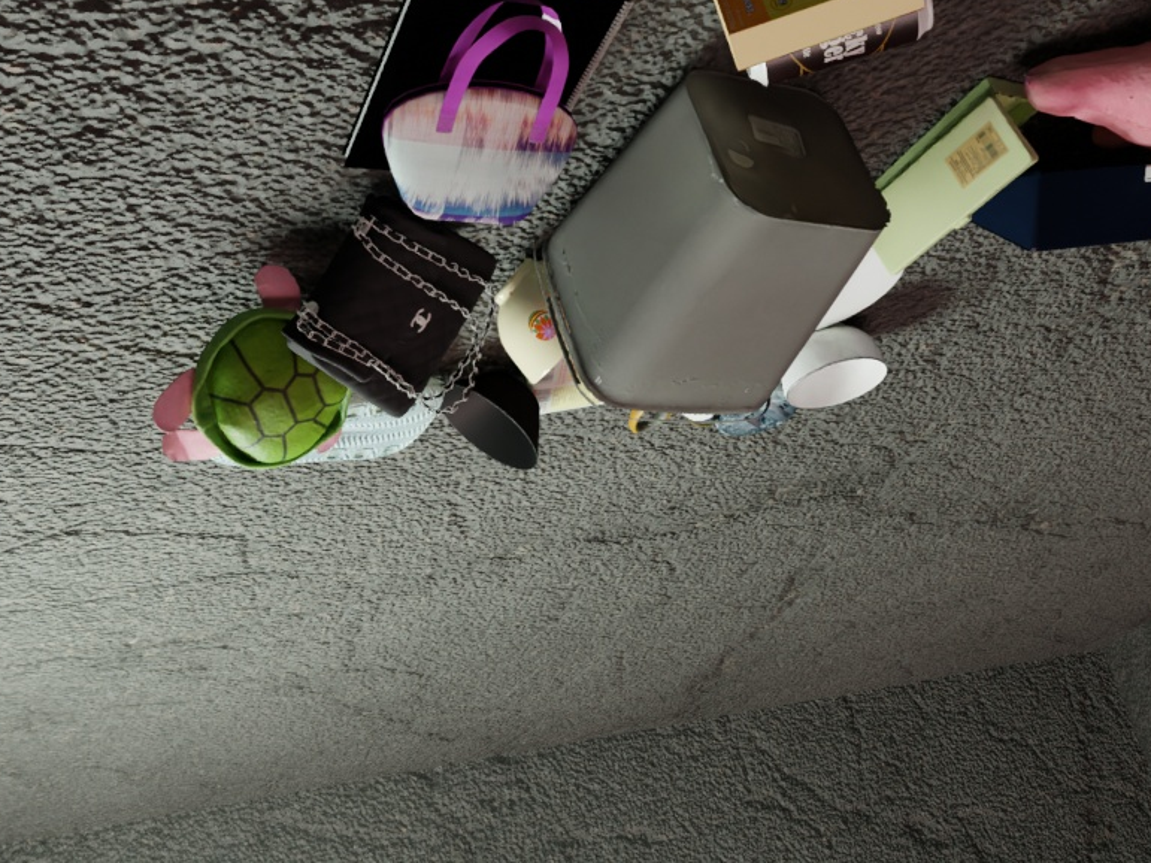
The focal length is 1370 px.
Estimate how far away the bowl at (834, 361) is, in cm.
147.2
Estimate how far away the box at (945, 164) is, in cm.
119.7
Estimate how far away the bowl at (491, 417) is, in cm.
136.3
